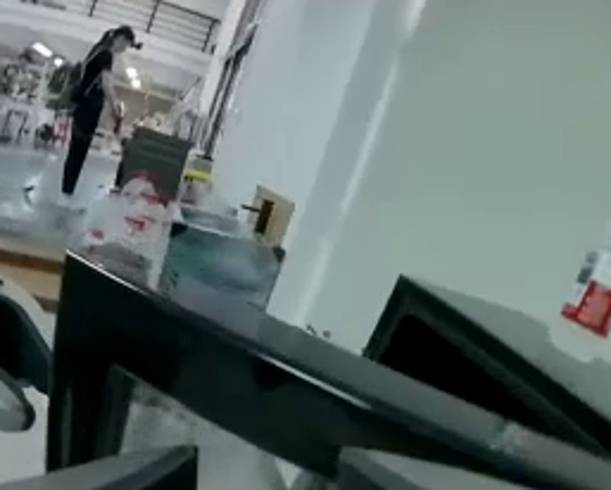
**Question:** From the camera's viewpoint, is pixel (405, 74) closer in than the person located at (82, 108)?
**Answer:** yes

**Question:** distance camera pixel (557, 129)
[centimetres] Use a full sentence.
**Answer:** From the lens, pixel (557, 129) is about 86.3cm away.

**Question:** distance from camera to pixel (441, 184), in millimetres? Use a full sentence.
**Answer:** From the lens, pixel (441, 184) is about 1195mm away.

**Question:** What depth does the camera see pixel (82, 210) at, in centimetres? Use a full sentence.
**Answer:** Relative to the camera, pixel (82, 210) sits at a depth of 281.3cm.

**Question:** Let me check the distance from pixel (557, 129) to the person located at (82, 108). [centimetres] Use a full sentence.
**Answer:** The person located at (82, 108) lies at a distance from pixel (557, 129) of about 332.3cm.

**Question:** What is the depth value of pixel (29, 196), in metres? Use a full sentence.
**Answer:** From where the picture was taken, pixel (29, 196) is about 2.690m away.

